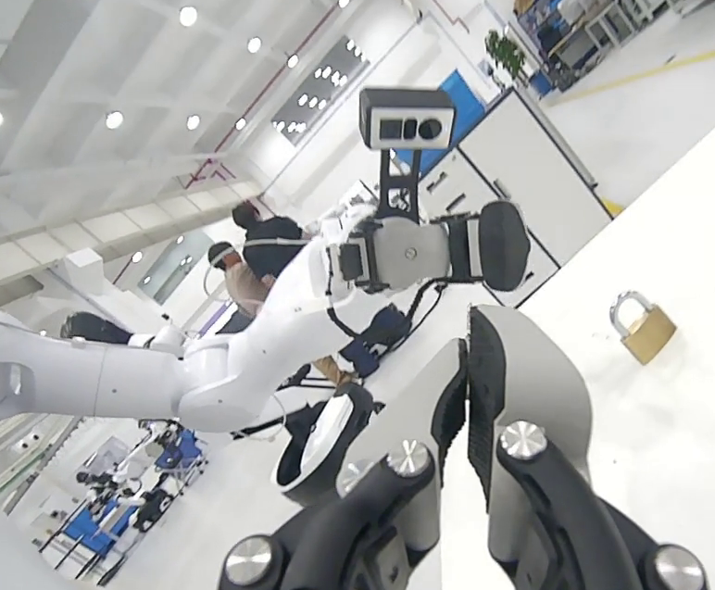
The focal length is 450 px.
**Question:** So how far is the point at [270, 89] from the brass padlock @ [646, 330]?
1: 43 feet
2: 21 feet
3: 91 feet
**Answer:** 2

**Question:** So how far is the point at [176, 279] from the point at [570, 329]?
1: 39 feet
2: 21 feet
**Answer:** 2

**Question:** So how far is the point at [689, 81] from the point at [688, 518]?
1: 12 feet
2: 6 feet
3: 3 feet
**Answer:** 1

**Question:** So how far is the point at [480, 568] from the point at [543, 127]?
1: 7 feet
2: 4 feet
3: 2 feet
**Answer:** 1

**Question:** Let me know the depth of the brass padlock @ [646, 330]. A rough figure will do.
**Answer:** 1 foot

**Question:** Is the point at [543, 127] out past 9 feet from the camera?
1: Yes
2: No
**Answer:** 2

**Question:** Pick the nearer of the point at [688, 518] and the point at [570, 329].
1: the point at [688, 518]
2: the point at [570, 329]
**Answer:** 1

